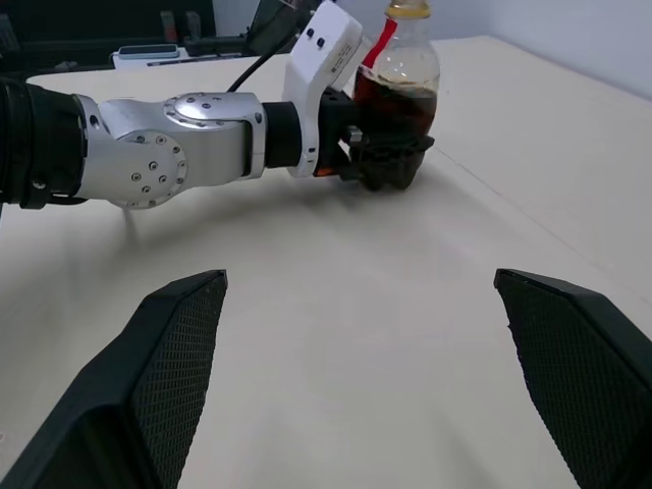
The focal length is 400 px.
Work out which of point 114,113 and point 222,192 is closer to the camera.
point 114,113
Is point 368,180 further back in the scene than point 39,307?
Yes
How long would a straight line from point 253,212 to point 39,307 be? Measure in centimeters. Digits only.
15.6
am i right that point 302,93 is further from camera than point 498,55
No
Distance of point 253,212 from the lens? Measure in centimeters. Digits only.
32.4
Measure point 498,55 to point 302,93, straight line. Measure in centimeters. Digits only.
57.4
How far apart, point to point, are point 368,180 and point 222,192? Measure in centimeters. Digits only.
12.4
